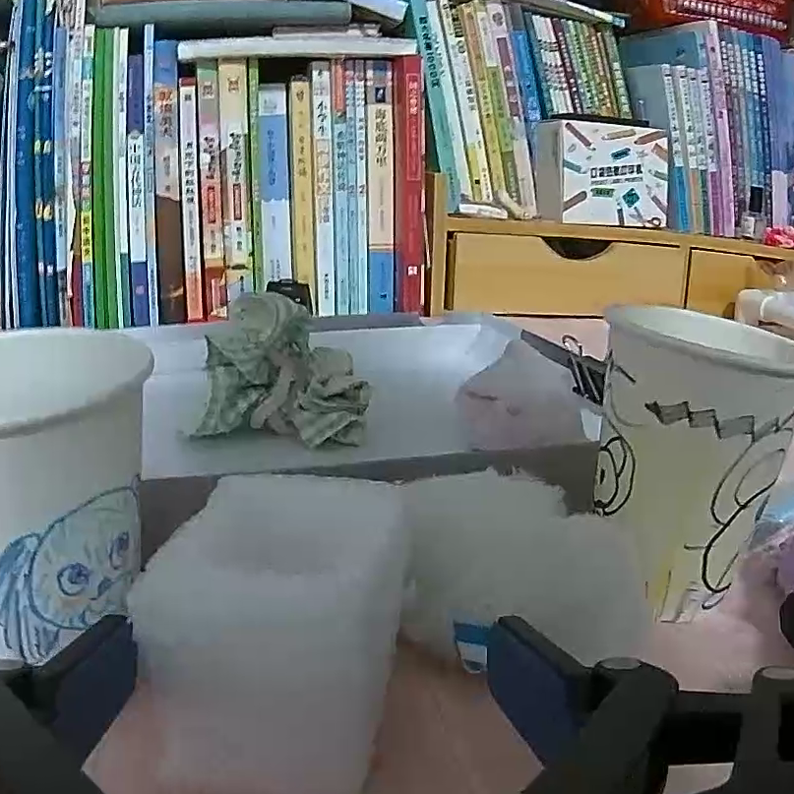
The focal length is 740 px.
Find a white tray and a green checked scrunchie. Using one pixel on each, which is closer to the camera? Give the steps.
White tray: at (420, 410), depth: about 37.6 cm
Green checked scrunchie: at (282, 391), depth: about 32.0 cm
Comparison: 32.0 < 37.6
Closer to the camera: green checked scrunchie
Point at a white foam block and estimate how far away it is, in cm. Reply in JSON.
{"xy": [268, 617], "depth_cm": 12.6}
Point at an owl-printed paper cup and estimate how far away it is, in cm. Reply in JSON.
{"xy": [7, 479], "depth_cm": 13.8}
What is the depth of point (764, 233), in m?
0.627
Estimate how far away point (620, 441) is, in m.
0.208
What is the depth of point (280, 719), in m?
0.133
